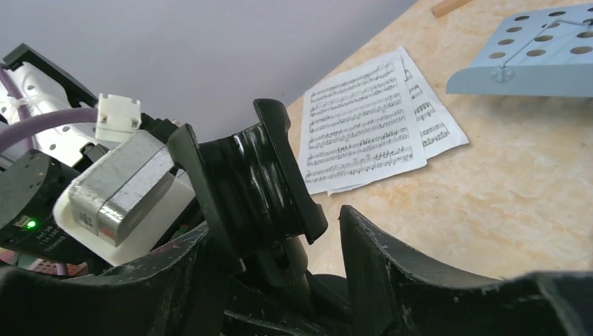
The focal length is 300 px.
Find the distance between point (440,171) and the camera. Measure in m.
About 0.404 m from the camera.
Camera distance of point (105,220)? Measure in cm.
Approximately 12.2 cm.
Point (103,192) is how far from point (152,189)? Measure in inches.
About 0.7 in.
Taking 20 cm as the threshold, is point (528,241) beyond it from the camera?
Yes
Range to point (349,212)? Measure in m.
Roughly 0.133 m.
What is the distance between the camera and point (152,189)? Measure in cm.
About 13.0 cm from the camera.
